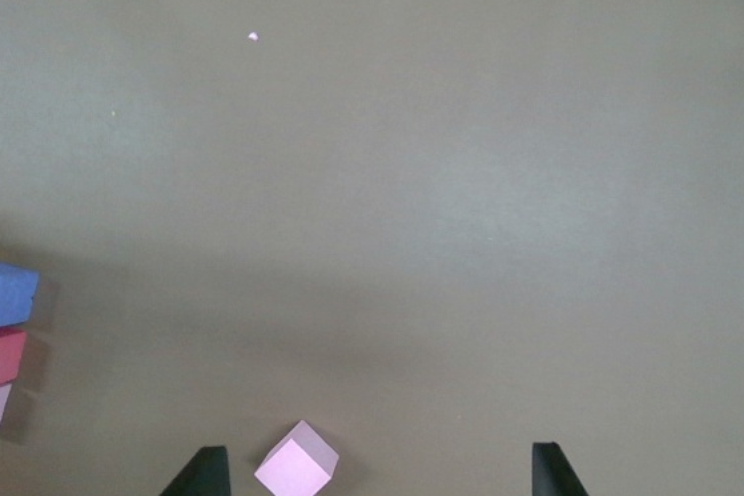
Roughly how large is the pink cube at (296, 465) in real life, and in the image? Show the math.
True span ≈ 6.7 cm
Edges: (276, 445), (320, 488)
Span in the image = √((320 - 276)² + (488 - 445)²) = 62 px
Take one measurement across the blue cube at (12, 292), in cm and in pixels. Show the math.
True span ≈ 6.6 cm
Edges: (12, 266), (12, 323)
Span in the image = 323 - 266 = 57 px
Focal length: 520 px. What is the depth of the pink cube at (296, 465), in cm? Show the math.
Depth = focal length × true span / span in the image = 520 × 6.7 / 62 = 56.2 cm
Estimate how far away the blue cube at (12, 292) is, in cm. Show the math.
Depth = focal length × true span / span in the image = 520 × 6.6 / 57 = 60.2 cm
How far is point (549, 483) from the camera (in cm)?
12.5
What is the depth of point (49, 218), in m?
0.60
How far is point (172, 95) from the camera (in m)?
0.59
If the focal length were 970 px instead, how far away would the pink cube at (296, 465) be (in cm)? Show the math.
Depth = focal length × true span / span in the image = 970 × 6.7 / 62 = 104.8 cm
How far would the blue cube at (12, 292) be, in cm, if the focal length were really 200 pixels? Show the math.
Depth = focal length × true span / span in the image = 200 × 6.6 / 57 = 23.2 cm
